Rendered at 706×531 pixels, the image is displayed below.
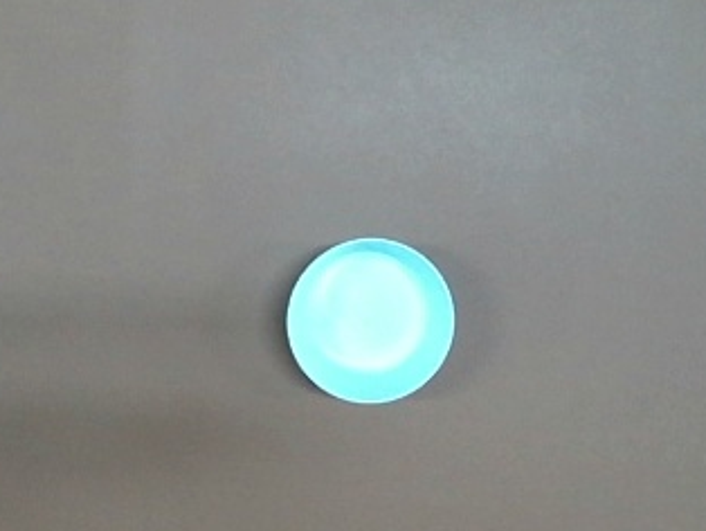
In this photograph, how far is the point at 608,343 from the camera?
2.231 ft

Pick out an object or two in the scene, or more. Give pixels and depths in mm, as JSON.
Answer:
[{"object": "blue bowl", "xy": [369, 322], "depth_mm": 653}]

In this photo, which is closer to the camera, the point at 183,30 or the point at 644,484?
the point at 183,30

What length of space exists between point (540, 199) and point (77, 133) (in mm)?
350

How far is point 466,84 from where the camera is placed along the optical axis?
2.138ft

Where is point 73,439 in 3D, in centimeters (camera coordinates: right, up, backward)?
(-22.0, -13.7, -66.7)

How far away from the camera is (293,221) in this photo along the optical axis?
65.7 cm

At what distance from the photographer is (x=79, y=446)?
668 millimetres

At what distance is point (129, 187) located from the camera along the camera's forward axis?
64.8 cm

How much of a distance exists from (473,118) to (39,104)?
1.060 ft

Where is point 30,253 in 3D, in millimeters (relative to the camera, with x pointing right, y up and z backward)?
(-247, 9, -649)

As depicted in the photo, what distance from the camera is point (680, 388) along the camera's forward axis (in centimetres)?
68.7

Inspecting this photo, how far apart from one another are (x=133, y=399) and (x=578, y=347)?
34.6 centimetres

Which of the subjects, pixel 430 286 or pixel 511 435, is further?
pixel 511 435

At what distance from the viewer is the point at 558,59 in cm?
65.3

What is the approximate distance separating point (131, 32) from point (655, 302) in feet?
1.45

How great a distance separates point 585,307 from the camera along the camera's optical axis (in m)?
0.68
